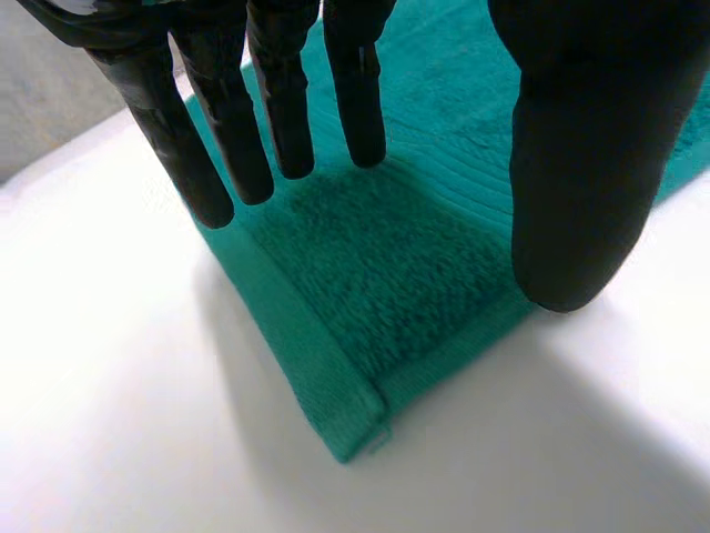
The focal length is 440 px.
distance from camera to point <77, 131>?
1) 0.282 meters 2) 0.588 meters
2
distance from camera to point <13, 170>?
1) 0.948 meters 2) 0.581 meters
2
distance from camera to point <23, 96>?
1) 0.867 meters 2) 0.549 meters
2
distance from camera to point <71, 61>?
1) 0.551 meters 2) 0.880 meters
1
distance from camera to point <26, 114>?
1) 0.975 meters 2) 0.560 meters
2
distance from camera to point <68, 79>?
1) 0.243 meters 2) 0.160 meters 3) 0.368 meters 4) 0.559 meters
4
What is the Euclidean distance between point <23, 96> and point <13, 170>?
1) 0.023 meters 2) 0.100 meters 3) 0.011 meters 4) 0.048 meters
2
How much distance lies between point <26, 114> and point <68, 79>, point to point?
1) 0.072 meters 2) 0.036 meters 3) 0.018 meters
1
